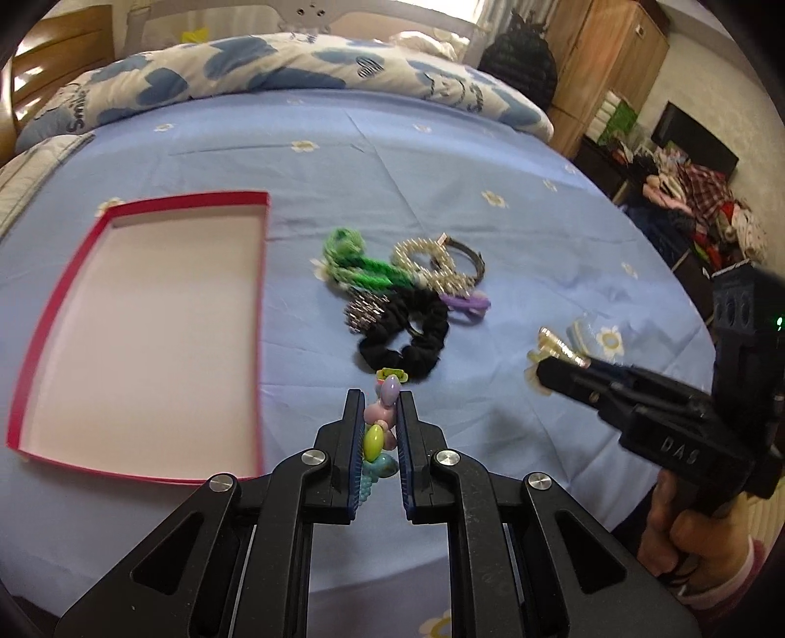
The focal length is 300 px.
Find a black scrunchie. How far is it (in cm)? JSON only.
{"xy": [418, 357], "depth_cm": 20.8}
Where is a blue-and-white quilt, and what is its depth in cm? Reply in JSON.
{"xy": [366, 71], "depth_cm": 65.4}
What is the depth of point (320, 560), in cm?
12.6
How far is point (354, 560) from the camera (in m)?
0.129
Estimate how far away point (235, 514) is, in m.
0.059
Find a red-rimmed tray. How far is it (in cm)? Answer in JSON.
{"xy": [140, 373], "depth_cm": 16.5}
